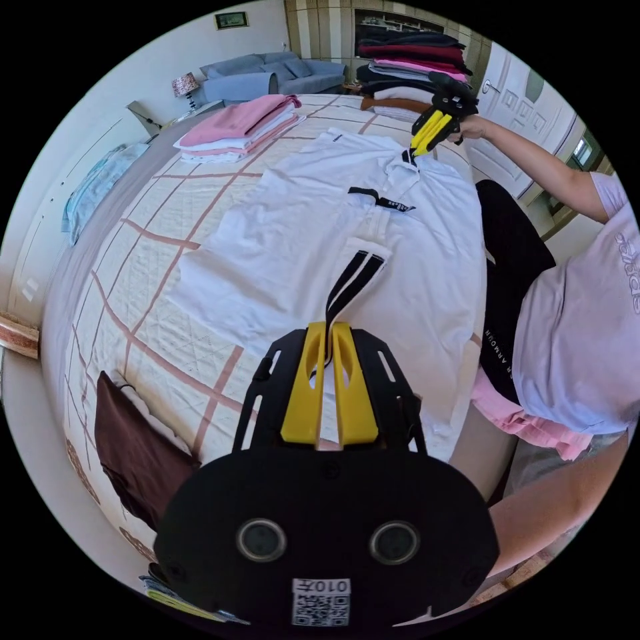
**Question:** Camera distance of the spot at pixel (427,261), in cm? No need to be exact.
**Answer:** 26 cm.

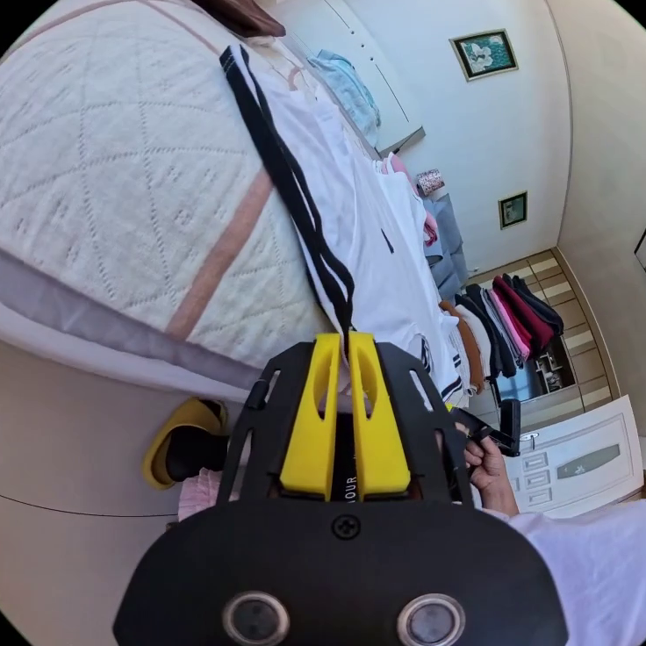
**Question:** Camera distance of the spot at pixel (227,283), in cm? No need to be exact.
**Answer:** 14 cm.

